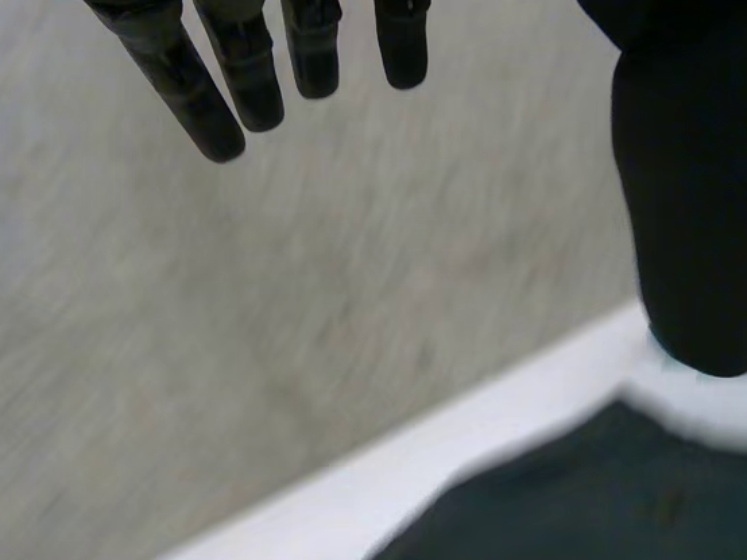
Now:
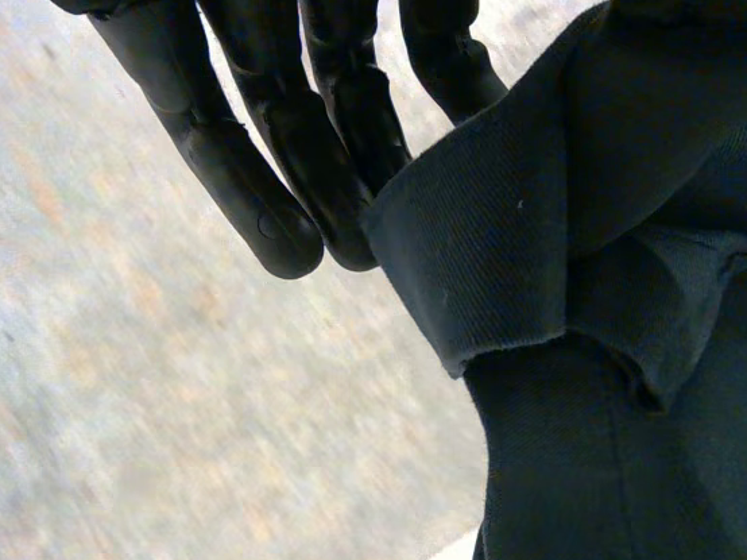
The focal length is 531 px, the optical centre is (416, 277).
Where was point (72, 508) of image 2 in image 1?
out of view
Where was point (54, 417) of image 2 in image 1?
out of view
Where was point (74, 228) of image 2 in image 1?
out of view
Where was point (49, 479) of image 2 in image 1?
out of view
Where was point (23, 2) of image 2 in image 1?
out of view
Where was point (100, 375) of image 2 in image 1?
out of view
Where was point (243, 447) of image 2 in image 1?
out of view
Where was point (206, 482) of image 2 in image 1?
out of view
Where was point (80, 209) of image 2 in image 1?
out of view
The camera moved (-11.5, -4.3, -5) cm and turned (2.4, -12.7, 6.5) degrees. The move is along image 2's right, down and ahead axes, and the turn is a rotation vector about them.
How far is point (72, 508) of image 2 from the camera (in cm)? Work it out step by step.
In image 1: out of view, so can't triangulate
Depth: about 56.4 cm
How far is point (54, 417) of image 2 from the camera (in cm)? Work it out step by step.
In image 1: out of view, so can't triangulate
Depth: about 56.6 cm
